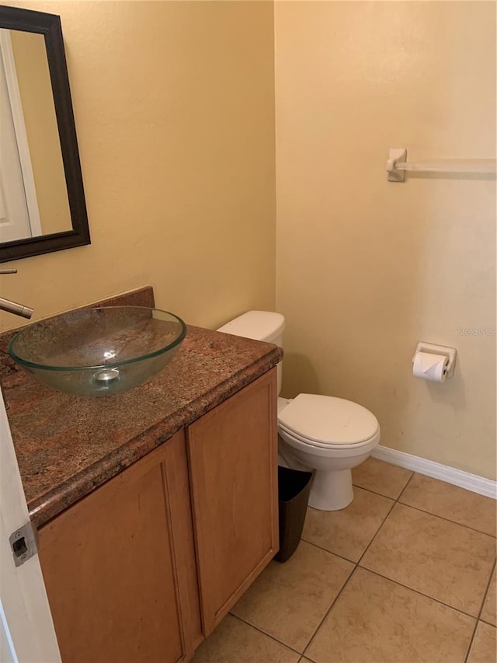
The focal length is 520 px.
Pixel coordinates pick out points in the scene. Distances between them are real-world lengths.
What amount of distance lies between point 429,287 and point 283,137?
36.0 inches

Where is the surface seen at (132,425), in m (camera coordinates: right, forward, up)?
(-0.26, 1.17, -0.21)

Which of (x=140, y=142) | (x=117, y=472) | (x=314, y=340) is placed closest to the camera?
(x=117, y=472)

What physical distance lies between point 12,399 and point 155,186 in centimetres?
86

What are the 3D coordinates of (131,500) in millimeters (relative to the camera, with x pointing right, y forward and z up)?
(-258, 1144, -374)

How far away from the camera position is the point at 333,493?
2.16m

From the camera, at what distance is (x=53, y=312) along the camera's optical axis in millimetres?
1535

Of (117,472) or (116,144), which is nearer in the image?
(117,472)

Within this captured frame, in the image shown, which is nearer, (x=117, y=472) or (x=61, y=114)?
(x=117, y=472)

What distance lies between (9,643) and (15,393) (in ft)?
2.41

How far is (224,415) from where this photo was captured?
1369mm

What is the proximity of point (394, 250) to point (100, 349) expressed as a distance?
50.5 inches

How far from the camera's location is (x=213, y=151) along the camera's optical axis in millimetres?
1979

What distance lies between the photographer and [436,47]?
6.09 ft

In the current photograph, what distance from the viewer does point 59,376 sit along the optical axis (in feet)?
3.78

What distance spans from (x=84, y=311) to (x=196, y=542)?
74cm

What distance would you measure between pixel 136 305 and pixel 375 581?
1.29 metres

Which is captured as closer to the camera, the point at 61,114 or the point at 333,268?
the point at 61,114

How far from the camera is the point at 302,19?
211cm

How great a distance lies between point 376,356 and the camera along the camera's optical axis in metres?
2.37

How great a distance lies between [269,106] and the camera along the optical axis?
224 cm

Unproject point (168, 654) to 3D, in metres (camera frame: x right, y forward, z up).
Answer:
(-0.21, 1.35, -0.84)

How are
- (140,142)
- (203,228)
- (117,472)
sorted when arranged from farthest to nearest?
(203,228)
(140,142)
(117,472)
